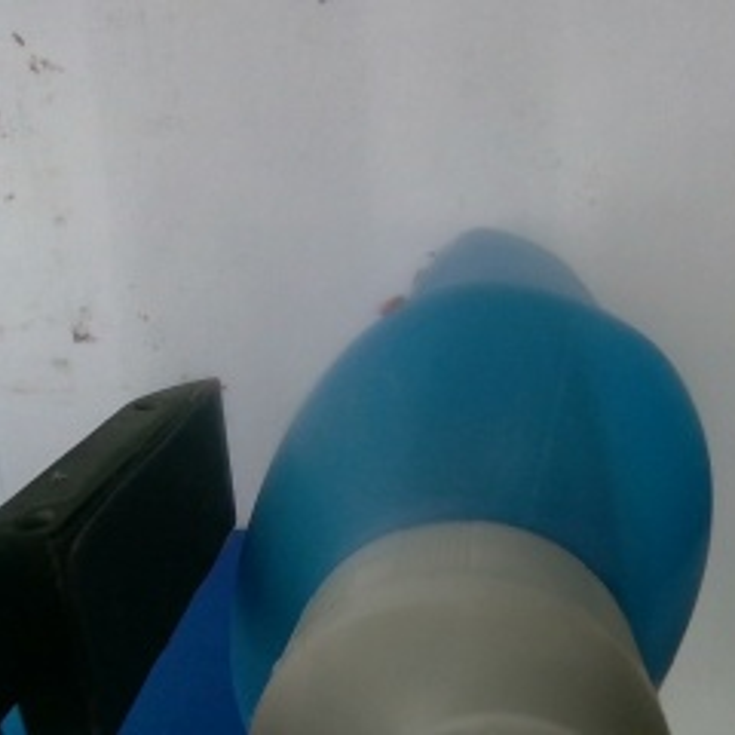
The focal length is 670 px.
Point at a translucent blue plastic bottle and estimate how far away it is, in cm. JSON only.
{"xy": [497, 411], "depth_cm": 6.3}
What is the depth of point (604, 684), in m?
0.044
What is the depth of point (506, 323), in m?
0.068
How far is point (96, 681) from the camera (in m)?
0.065
